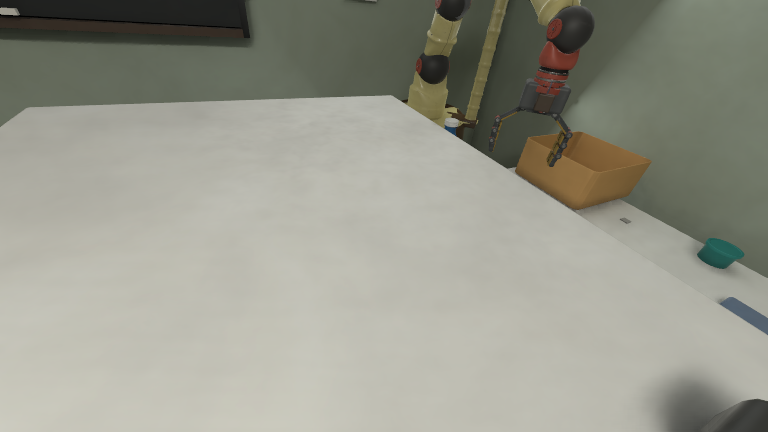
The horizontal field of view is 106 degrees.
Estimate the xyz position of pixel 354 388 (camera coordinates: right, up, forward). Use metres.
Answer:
(-0.023, -0.135, 0.231)

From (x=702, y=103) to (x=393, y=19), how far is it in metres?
1.204

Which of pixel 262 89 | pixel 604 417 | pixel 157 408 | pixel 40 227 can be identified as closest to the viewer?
pixel 157 408

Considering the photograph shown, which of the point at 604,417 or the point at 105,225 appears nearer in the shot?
the point at 604,417

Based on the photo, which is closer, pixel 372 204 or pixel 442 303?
pixel 442 303

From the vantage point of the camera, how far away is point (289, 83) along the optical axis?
4.337 feet

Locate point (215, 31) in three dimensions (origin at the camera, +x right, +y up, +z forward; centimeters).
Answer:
(-60.3, 66.0, 105.5)

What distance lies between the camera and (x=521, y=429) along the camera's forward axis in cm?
21.9

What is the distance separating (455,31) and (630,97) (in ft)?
2.462

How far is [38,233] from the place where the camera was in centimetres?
33.2

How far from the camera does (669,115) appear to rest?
1060 millimetres

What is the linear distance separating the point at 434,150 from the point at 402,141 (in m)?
0.074

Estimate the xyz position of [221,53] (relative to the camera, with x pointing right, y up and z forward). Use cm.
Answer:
(-63.8, 63.8, 115.8)

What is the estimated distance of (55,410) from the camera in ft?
0.665

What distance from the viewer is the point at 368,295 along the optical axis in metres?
0.304

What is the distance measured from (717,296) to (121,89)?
1.978 metres

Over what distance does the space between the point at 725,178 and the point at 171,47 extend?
1.969 metres

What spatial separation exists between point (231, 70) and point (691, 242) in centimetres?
175.9

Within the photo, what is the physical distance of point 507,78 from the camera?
5.400 feet

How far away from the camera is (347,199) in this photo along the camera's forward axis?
0.442m

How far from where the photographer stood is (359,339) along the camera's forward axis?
0.264 m

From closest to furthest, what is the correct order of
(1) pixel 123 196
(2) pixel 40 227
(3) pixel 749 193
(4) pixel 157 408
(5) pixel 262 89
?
(4) pixel 157 408 < (2) pixel 40 227 < (1) pixel 123 196 < (3) pixel 749 193 < (5) pixel 262 89
